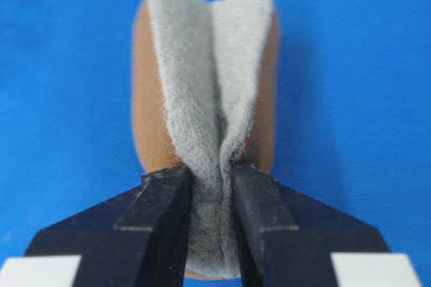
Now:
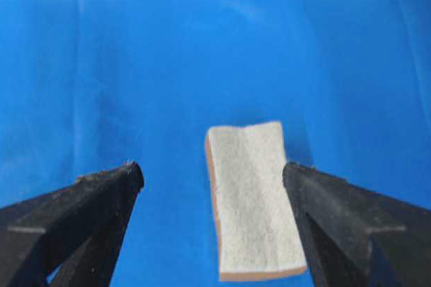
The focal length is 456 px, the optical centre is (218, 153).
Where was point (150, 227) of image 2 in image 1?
[56, 156]
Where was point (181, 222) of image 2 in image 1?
[111, 143]
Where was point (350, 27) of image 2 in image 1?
out of view
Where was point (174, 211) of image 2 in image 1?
[96, 124]
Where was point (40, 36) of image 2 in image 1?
out of view
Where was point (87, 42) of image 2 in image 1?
out of view
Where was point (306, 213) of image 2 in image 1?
on the gripper
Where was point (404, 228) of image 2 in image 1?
on the gripper
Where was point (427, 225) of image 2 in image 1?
on the gripper
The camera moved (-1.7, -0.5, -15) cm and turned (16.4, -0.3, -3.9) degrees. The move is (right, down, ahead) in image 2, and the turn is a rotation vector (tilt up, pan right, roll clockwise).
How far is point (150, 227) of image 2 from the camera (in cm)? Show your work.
Same point in image 1: (56, 156)
Lens distortion: small
Corrected for the turn = (56, 156) rotated by (-16.4, 0.3, 3.9) degrees = (48, 279)
Shift in x = 48 - 150 = -102 px
Pixels from centre = 48 - 218 = -170 px
Depth = (focal length × move right - pixels from centre × move ahead) / shift = (456 × (-1.7) - (-170) × (-15)) / (-102) = (-775.2 - 2550) / (-102) = -3325.2 / (-102) = 32.6 cm
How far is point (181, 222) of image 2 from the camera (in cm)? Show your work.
Same point in image 1: (111, 143)
Lens distortion: small
Corrected for the turn = (111, 143) rotated by (-16.4, 0.3, 3.9) degrees = (106, 269)
Shift in x = 106 - 181 = -75 px
Pixels from centre = 106 - 218 = -112 px
Depth = (focal length × move right - pixels from centre × move ahead) / shift = (456 × (-1.7) - (-112) × (-15)) / (-75) = (-775.2 - 1680) / (-75) = -2455.2 / (-75) = 32.7 cm
